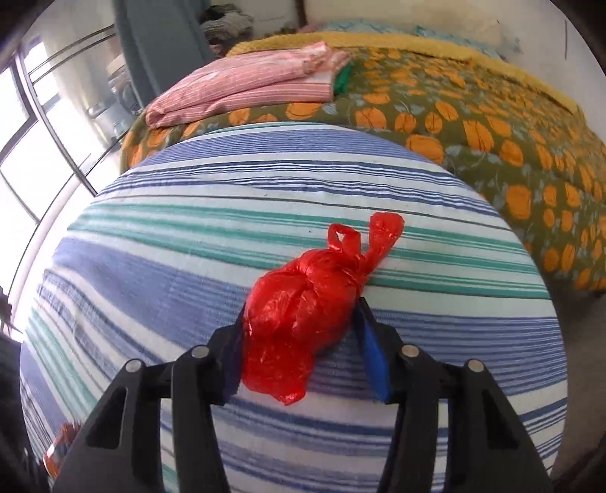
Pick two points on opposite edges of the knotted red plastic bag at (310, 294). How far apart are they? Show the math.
Physical span ≈ 4.5 cm
Opposite edges: (270, 271), (350, 317)
Apparent span = sqrt((350 - 270)^2 + (317 - 271)^2) = 92 px
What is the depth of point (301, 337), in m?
0.098
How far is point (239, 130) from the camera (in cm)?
28.3
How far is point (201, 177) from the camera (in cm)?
22.9
